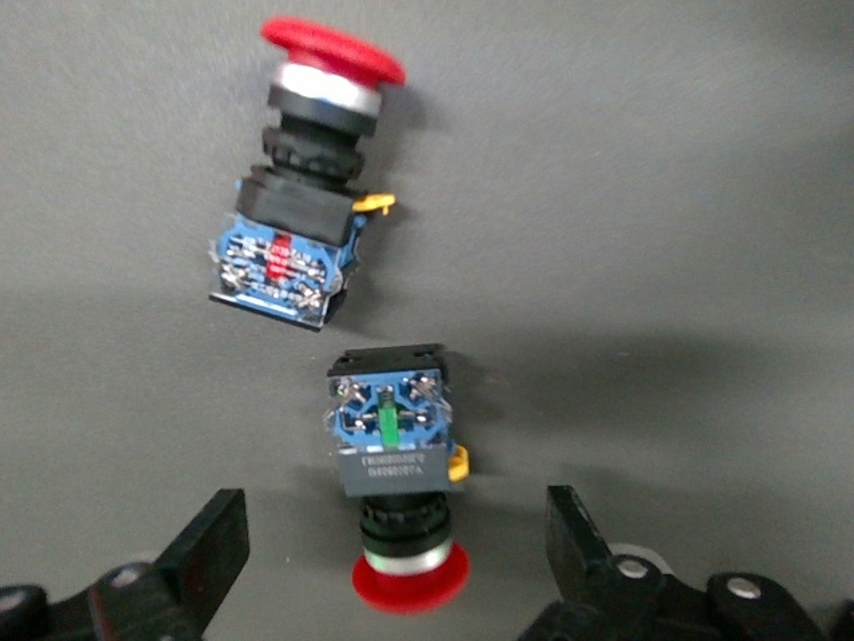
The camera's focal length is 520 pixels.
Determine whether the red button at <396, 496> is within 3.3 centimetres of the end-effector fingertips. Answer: yes
